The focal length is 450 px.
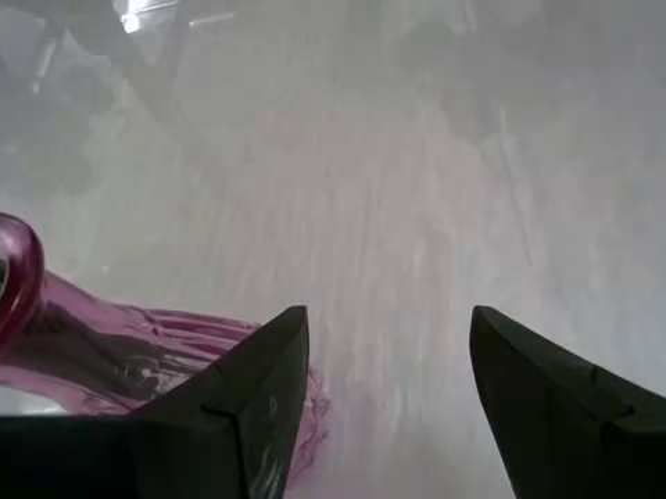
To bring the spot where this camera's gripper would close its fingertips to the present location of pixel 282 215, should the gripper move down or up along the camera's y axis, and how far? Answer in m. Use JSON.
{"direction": "up", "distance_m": 0.038}

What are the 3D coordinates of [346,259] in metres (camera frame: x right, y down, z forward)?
(0.007, 0.005, 0.234)

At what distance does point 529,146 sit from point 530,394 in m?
0.198

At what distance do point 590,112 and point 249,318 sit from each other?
0.215m

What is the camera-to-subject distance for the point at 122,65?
1.191ft

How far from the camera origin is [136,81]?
349 mm

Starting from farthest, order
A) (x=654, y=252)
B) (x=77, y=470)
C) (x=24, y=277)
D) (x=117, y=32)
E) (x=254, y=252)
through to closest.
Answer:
(x=117, y=32) → (x=254, y=252) → (x=654, y=252) → (x=24, y=277) → (x=77, y=470)

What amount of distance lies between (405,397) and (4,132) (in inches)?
14.42

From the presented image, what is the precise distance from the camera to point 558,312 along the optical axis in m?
0.196

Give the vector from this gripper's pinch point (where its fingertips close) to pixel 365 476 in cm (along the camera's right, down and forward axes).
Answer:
(-0.1, 7.5, 7.6)

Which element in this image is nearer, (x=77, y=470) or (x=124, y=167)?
(x=77, y=470)

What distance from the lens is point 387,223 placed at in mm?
238

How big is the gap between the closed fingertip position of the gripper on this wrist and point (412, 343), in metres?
0.102

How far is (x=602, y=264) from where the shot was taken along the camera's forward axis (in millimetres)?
201

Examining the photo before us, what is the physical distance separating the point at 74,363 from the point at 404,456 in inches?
5.47

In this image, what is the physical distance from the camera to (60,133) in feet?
1.115

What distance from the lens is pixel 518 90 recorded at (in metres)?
0.258

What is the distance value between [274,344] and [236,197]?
0.657 ft

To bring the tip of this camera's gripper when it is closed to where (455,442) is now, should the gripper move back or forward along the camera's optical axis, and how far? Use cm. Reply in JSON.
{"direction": "forward", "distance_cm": 7.4}

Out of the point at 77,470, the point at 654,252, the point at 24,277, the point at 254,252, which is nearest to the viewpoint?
the point at 77,470

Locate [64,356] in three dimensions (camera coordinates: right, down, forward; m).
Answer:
(-0.052, 0.021, 0.088)

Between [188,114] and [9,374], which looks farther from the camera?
[188,114]

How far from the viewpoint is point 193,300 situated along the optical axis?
0.801 feet

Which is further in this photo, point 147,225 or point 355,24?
point 355,24

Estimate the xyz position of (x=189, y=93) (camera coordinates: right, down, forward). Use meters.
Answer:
(-0.103, -0.112, 0.326)

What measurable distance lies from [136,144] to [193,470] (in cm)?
31.0

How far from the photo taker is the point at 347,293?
0.737 ft
